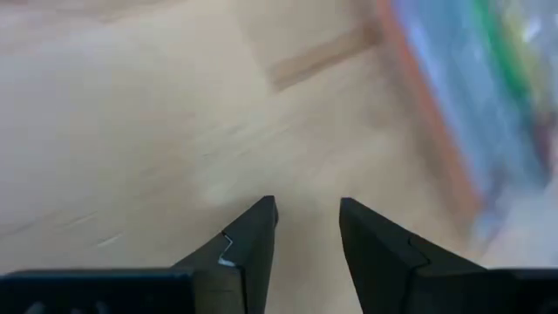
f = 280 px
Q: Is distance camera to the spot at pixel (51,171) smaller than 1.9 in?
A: no
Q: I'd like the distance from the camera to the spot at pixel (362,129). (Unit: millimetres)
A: Somewhere near 128 mm.
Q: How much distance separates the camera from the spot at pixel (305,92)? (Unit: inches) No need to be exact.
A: Maybe 5 in.
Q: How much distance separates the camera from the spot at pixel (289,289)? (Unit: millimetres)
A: Maybe 111 mm.
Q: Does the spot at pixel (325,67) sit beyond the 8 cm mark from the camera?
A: yes
